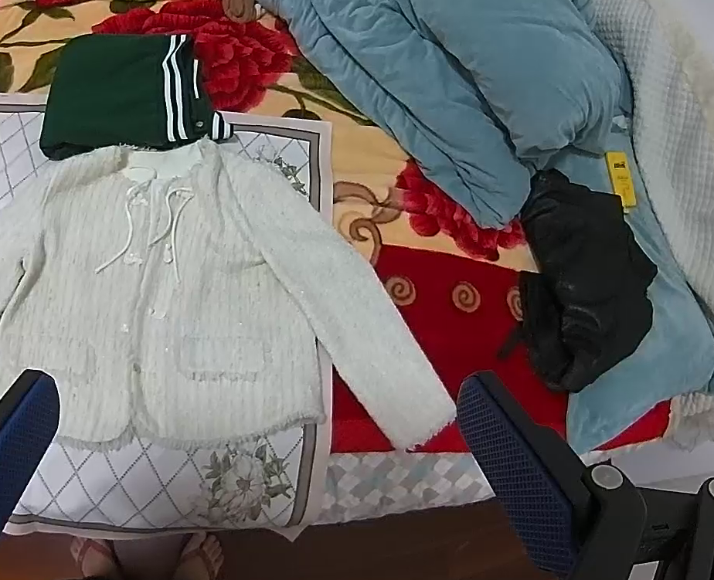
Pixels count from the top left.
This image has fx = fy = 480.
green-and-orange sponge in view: no
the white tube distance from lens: not in this picture
